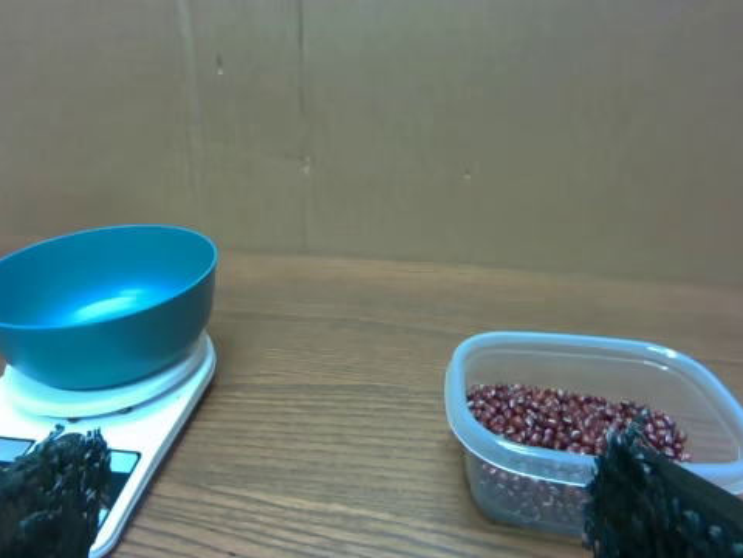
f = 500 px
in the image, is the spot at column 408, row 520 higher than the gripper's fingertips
No.
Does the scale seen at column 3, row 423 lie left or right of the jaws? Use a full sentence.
Horizontally, the scale seen at column 3, row 423 is offset from the gripper to the left.
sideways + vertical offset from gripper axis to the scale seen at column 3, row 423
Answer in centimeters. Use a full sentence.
To line the gripper up with the scale seen at column 3, row 423 in its own frame, it should move 23.4 centimeters left and 15.5 centimeters down.
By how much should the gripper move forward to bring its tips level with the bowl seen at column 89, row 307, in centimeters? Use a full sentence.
The axial distance from the jaws to the bowl seen at column 89, row 307 is 30.1 centimeters.
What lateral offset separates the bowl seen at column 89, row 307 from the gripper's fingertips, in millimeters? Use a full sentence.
The lateral offset of the bowl seen at column 89, row 307 from the gripper fingertips is 227 millimeters left.
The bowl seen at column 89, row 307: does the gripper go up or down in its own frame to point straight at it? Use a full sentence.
To aim directly at the bowl seen at column 89, row 307, the end effector must shift, in its own frame, down.
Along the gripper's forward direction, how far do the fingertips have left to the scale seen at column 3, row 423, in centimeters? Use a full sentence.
Only counting the approach direction, the scale seen at column 3, row 423 is forward of the fingertip plane by 18.7 centimeters.
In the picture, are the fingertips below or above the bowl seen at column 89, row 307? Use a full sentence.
The fingertips appear below the bowl seen at column 89, row 307 in the picture.
